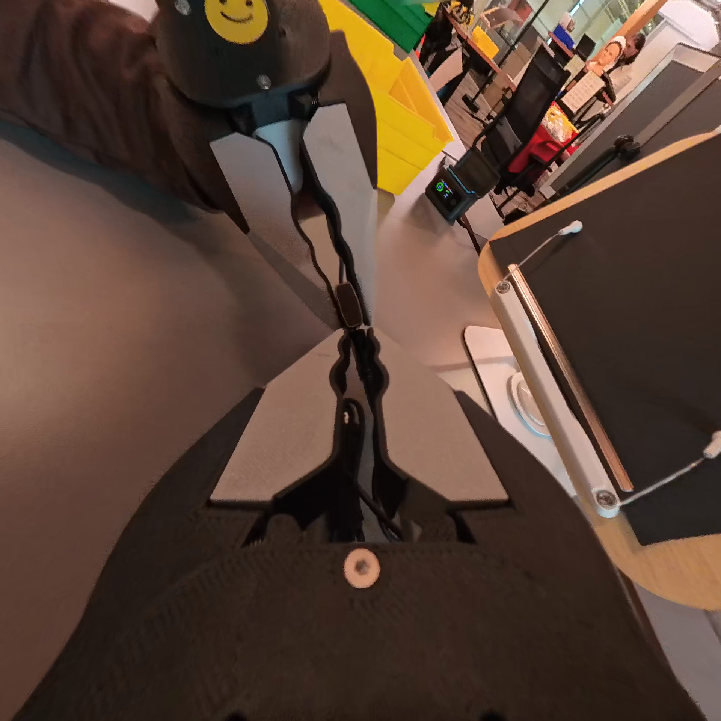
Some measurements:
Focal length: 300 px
Point (457, 394) lies at roughly 0.09 m from the camera.
The distance from the camera to point (26, 289) comes out to 0.17 m.
The camera sees point (429, 437) at a depth of 0.08 m.
The segment joining point (429, 437) and point (14, 393) has a length of 0.20 m.
The camera depth at point (14, 393) is 0.15 m.
